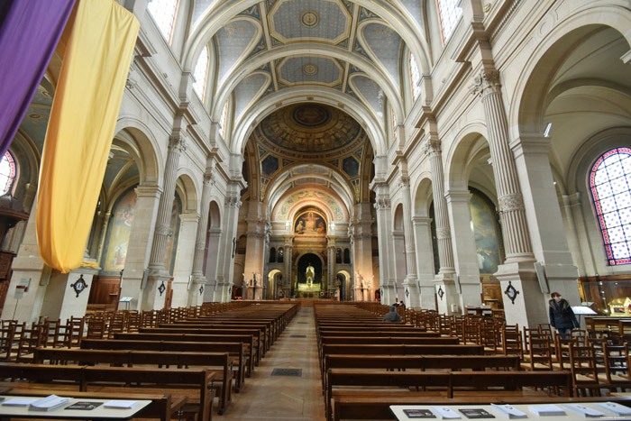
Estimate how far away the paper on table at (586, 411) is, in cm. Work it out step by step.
Edge pixels: (564, 404), (602, 416)
Physical span ≈ 19.8 cm
Apparent span = √((602 - 564)² + (416 - 404)²) = 40 px
Focal length ≈ 310 px
Distance = focal length · physical span / apparent span = 310 · 19.8 / 40 = 153.4 cm
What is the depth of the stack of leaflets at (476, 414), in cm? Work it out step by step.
Edge pixels: (458, 410), (494, 417)
Physical span ≈ 18.4 cm
Apparent span = √((494 - 458)² + (417 - 410)²) = 37 px
Distance = focal length · physical span / apparent span = 310 · 18.4 / 37 = 154.2 cm
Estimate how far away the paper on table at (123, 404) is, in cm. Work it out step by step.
Edge pixels: (103, 404), (137, 404)
Physical span ≈ 16.8 cm
Apparent span = 137 - 103 = 34 px
Distance = focal length · physical span / apparent span = 310 · 16.8 / 34 = 153.2 cm
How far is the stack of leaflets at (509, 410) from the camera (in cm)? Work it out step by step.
Edge pixels: (491, 405), (527, 417)
Physical span ≈ 18.8 cm
Apparent span = √((527 - 491)² + (417 - 405)²) = 38 px
Distance = focal length · physical span / apparent span = 310 · 18.8 / 38 = 153.4 cm
